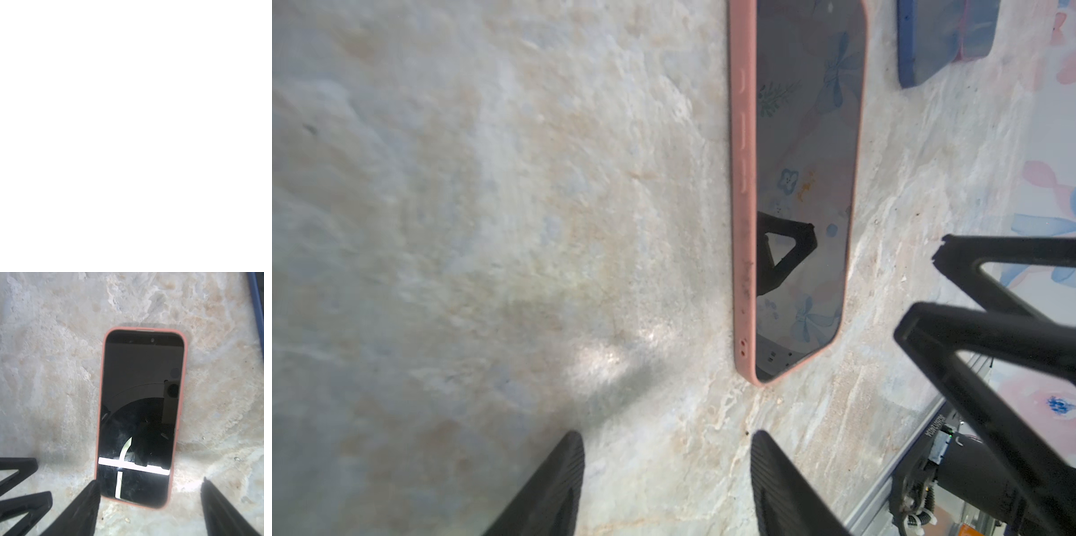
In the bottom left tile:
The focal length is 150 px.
The left-right offset of the blue case at <258, 317> with respect to the end effector is 8.8 centimetres right.
The left-right offset of the phone case at <100, 409> with respect to the end effector is 4.6 centimetres left.
